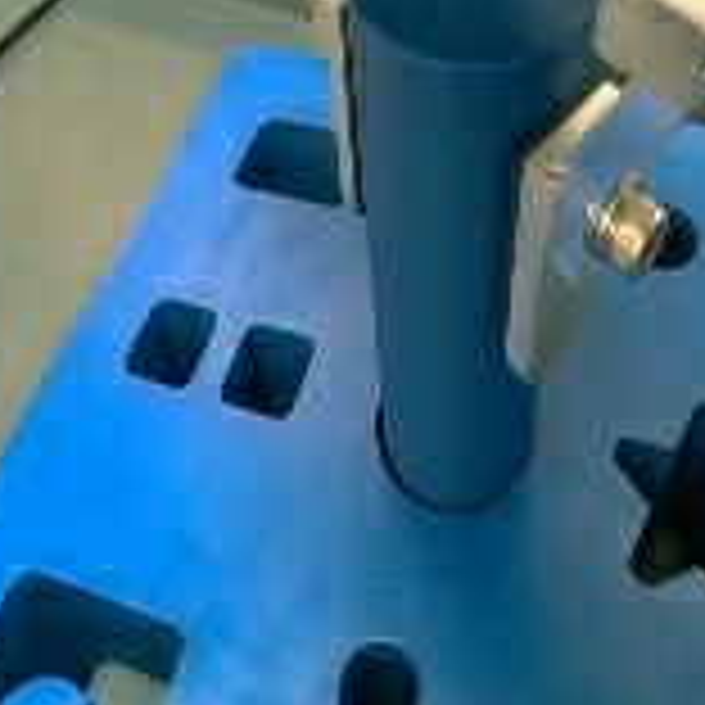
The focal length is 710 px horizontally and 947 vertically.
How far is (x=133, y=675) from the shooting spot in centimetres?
22.2

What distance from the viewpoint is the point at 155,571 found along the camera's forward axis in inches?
7.16

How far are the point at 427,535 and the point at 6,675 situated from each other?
4.43 inches

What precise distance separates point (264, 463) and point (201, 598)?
1.23 inches

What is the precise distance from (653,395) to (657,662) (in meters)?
0.056

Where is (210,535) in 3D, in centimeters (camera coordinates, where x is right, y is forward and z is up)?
(-3.6, 18.4, -3.5)

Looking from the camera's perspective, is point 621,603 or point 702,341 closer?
point 621,603

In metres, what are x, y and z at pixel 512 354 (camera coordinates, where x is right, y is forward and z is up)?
(0.031, 0.132, 0.000)

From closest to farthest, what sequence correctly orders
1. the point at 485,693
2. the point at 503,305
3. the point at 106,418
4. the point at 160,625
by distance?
the point at 503,305
the point at 485,693
the point at 160,625
the point at 106,418

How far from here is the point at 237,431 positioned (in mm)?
199

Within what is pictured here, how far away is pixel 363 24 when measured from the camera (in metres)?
0.109

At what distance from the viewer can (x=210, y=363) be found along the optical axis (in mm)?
211

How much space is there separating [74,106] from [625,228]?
12.90 inches

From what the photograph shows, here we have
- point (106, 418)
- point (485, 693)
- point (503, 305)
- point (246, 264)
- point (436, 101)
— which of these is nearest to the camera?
point (436, 101)

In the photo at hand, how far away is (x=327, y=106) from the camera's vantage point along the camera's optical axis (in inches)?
10.37

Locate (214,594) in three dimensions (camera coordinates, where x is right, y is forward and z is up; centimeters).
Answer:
(-3.4, 17.6, -4.5)

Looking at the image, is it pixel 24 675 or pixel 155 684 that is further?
pixel 155 684

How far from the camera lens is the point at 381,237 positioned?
0.133m

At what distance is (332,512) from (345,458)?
12 mm

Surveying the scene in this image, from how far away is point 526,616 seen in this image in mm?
161

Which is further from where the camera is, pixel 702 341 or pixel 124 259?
pixel 124 259

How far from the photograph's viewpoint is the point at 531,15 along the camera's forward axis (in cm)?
10.6

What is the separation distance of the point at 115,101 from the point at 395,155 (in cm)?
28.5
